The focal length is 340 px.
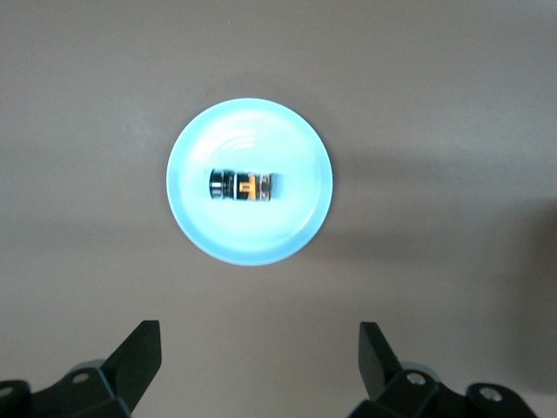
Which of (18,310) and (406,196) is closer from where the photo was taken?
(406,196)

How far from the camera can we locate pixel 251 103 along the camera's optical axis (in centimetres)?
36.5

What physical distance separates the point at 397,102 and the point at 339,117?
0.07 m

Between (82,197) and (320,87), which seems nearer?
(320,87)

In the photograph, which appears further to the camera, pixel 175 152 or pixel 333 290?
pixel 333 290

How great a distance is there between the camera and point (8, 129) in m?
0.39

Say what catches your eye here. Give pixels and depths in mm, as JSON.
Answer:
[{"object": "blue plate", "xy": [287, 236], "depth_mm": 397}]

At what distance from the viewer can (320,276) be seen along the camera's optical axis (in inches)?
16.28

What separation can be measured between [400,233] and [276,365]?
0.757 feet

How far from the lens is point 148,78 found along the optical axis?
14.78 inches

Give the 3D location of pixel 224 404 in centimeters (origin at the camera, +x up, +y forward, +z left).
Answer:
(-25.6, 44.7, 7.5)

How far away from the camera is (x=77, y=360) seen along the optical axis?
43.9 centimetres

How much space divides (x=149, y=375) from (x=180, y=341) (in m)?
0.32

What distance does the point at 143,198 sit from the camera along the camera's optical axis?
1.311 feet

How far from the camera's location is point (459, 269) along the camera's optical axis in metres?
0.41

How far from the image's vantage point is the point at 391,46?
365 millimetres

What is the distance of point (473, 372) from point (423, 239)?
0.640 ft

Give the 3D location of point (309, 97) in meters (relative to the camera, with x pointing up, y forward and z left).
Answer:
(0.129, 0.376, -0.031)
